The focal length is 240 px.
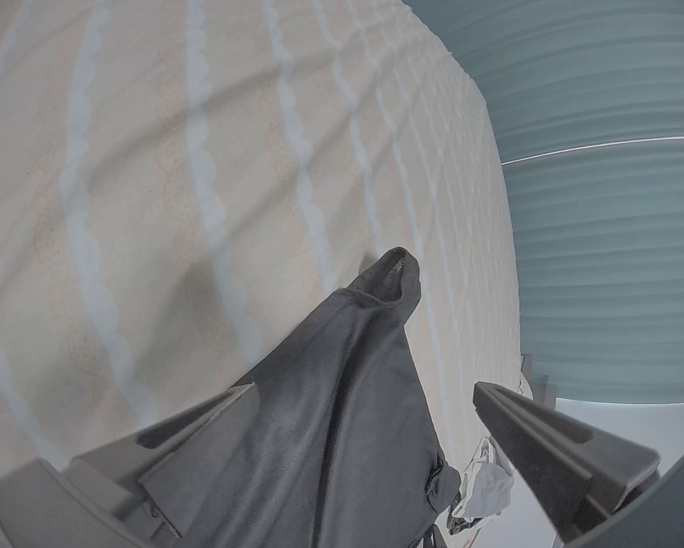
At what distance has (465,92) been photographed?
24.97 inches

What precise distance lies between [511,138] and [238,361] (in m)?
1.539

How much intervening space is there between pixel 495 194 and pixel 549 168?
59.1 cm

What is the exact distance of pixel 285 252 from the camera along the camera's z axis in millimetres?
174

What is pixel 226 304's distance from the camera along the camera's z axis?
14.4 centimetres

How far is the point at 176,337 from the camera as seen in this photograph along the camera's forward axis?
0.122 m

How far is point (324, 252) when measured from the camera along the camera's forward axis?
7.82 inches

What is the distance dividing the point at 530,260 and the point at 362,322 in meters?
1.475

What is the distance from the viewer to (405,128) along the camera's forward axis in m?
0.302

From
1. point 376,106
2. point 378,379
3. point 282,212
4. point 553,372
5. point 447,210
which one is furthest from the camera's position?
point 553,372

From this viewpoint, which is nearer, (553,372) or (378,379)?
(378,379)

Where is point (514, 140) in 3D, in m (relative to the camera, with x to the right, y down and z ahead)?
(0.933, -0.743, 0.988)

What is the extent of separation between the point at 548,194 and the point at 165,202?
5.049 ft

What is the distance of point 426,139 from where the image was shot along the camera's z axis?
13.62 inches

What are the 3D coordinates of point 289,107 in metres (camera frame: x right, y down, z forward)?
(-0.047, -0.141, 0.174)

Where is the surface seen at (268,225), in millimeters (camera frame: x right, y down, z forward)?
(-53, -34, 165)

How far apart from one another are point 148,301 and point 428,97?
52.7cm

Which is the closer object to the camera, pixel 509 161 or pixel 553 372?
pixel 509 161

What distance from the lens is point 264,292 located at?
162 millimetres

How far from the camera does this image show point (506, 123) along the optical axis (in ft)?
3.215

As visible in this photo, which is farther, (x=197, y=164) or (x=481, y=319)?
(x=481, y=319)

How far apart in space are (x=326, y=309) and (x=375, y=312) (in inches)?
2.22

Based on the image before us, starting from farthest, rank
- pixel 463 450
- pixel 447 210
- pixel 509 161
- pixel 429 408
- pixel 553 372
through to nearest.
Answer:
pixel 553 372
pixel 509 161
pixel 463 450
pixel 447 210
pixel 429 408
